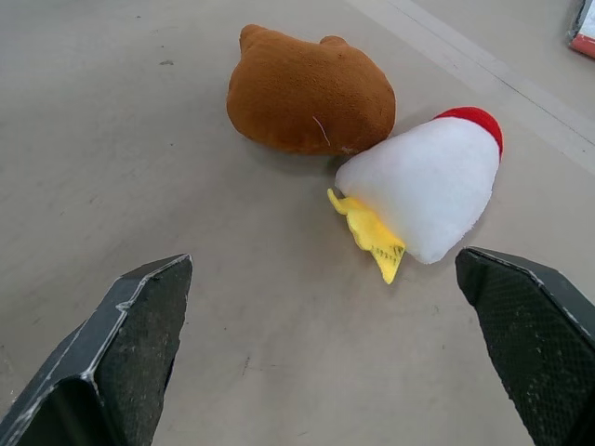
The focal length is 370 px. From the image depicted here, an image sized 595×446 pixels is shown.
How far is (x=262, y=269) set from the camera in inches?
7.09

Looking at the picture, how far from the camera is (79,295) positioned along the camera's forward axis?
0.535ft

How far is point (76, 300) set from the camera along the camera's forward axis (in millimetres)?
162

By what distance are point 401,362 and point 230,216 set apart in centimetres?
10.9

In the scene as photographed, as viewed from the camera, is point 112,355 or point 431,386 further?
point 431,386

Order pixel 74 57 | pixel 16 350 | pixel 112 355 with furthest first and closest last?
1. pixel 74 57
2. pixel 16 350
3. pixel 112 355

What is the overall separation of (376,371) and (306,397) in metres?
0.03

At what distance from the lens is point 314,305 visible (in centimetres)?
17.5

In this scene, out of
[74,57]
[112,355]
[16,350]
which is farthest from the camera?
[74,57]

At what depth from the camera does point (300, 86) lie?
18.3cm

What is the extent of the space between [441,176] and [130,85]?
0.627ft

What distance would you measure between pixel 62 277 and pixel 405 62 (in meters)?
0.27

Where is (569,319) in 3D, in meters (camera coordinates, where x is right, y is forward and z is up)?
(0.048, 0.063, -0.017)

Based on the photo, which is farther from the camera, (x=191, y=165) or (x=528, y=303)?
(x=191, y=165)

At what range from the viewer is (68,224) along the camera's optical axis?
178 millimetres

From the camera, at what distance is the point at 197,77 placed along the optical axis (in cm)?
23.9

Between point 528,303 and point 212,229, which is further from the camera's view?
point 212,229

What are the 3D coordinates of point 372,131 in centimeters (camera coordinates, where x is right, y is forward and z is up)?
(4.2, 19.4, 4.8)

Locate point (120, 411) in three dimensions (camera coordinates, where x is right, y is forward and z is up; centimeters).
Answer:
(-3.0, 6.2, -3.2)

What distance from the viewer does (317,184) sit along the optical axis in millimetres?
209

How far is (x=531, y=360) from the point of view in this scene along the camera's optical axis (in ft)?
0.24

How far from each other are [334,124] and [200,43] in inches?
5.23

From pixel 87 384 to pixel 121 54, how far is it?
0.24m
